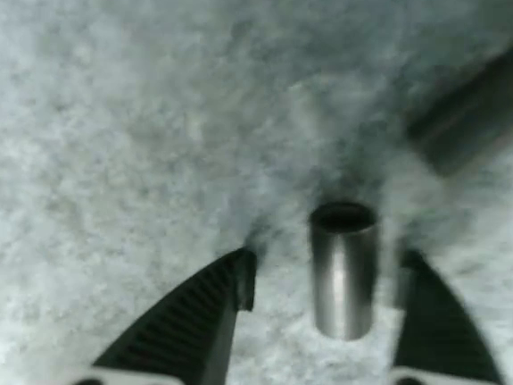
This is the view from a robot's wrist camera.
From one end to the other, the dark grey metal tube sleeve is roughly 0.042 m.
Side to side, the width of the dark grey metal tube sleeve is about 0.019 m.
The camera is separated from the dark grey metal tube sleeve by 0.108 m.
